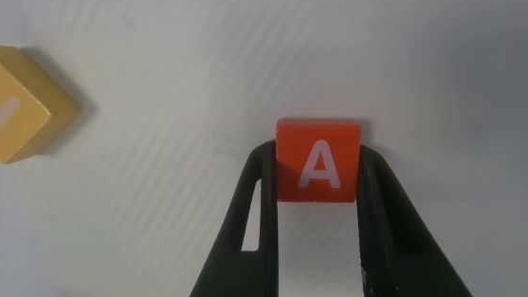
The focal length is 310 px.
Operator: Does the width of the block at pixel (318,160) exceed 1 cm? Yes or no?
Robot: yes
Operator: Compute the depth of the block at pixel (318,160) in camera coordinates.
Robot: The block at pixel (318,160) sits about 11.2 cm away.
